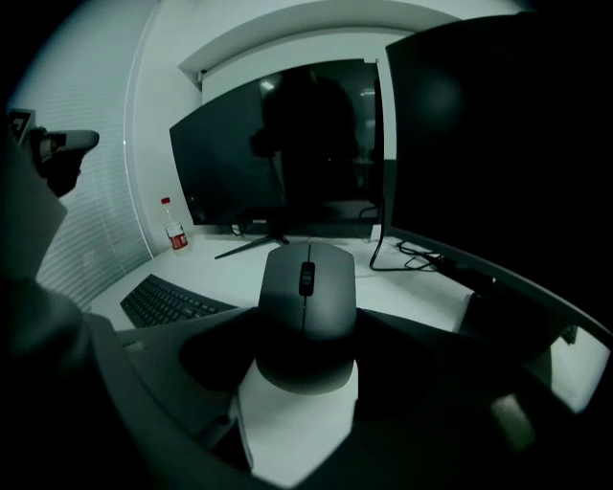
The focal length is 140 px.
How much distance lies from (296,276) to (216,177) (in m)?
0.400

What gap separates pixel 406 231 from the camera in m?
0.184

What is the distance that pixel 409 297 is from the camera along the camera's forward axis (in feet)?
0.731

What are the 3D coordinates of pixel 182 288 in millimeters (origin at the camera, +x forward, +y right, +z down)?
(254, -278, 104)

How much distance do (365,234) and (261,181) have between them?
1.090 feet

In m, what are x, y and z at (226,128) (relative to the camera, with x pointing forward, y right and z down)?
(0.271, -0.197, -0.276)

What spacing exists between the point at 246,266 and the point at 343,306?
0.332 m

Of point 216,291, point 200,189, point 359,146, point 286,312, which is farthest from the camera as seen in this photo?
point 200,189

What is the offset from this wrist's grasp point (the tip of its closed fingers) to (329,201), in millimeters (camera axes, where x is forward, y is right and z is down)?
(200, 56, -141)

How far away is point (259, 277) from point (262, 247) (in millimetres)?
151

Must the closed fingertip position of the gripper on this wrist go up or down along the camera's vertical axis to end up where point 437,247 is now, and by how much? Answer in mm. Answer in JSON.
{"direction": "up", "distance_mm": 46}

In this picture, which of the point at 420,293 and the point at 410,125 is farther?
the point at 420,293

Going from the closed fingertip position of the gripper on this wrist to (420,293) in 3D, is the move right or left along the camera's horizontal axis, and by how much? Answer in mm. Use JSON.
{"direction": "right", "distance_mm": 220}

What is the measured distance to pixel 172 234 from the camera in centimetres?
41.4

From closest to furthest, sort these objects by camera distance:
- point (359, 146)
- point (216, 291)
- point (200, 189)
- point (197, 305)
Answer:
point (197, 305)
point (359, 146)
point (216, 291)
point (200, 189)

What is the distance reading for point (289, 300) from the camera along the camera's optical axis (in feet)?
0.301

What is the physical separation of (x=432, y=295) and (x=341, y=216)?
0.247 m

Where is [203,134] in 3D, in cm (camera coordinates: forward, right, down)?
(28.6, -28.1, -29.1)

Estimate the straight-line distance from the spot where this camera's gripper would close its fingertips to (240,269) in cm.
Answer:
30.1

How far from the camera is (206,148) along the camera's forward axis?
30.6 cm

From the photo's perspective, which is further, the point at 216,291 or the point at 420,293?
the point at 216,291

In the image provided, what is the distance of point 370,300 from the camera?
0.236 metres

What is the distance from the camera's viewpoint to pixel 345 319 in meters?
0.092

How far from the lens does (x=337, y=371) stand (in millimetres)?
79

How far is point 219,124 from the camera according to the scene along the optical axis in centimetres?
26.8

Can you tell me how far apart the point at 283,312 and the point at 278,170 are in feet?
0.977
